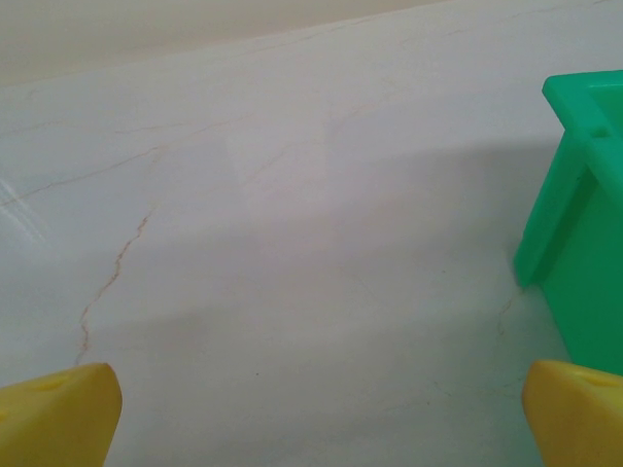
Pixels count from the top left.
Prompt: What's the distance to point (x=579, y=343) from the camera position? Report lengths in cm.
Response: 14.4 centimeters

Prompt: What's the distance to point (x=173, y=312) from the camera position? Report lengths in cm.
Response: 18.7 centimeters

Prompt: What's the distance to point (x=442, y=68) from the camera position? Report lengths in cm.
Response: 30.9 centimeters

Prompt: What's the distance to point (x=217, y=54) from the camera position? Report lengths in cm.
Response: 37.1 centimeters

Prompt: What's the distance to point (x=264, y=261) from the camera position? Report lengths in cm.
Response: 20.1 centimeters

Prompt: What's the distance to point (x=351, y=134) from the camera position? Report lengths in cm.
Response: 26.4 centimeters

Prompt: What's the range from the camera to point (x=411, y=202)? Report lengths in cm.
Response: 21.7 centimeters

